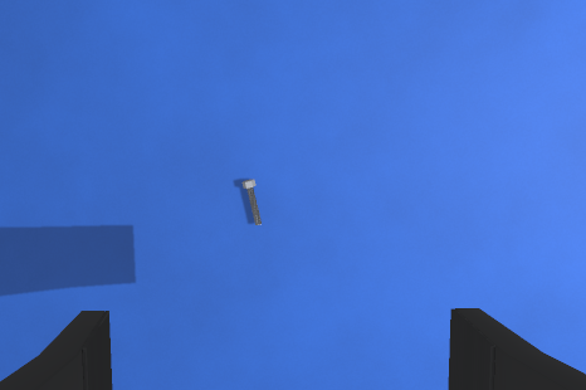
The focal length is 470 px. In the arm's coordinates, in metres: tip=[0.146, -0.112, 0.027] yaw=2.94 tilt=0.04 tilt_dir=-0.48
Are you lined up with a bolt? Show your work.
Bolt: pixel (253, 199)
Where the gripper would land: (266, 245)
Gap right in the image ≈ -0.006 m
Gap up in the image ≈ 0.020 m
Image right, in the arm's axes = (cos(yaw), sin(yaw)) = (cos(2.94), sin(2.94)) = (-0.980, 0.200)
Image up, in the arm's axes = (-sin(yaw), cos(yaw)) = (-0.200, -0.980)
Move = gap right * image right + gap up * image up = -0.006 * (-0.980, 0.200) + 0.020 * (-0.200, -0.980) = (0.002, -0.021) m
Target = tip + move = (0.146, -0.112) + (0.002, -0.021) = (0.148, -0.133) m
Length of the move = sqrt(0.002^2 + (-0.021)^2) = 0.021 m
Lined up (within 0.02 m)? 0.021 >= 0.02, so no
